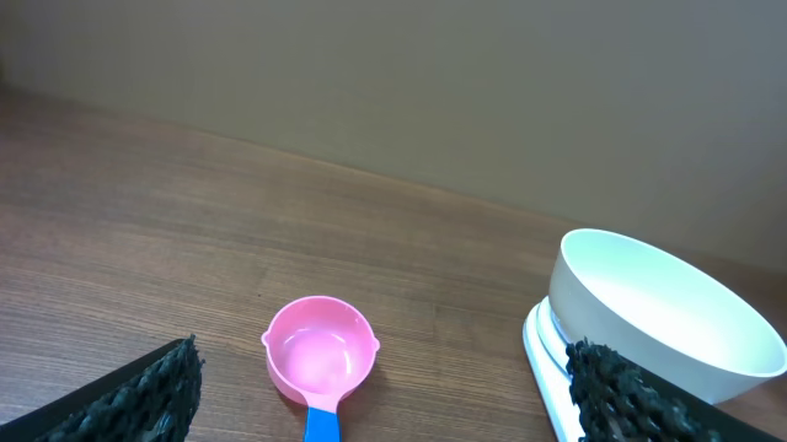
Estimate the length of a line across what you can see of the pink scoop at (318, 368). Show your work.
Actual size ≈ 7.2 cm
Edge pixels: (280, 390), (375, 337)
Size in the image = √((375 − 280)² + (390 − 337)²) = 109 px
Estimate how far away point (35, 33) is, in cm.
53.5
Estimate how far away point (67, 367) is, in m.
0.245
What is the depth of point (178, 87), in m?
0.568
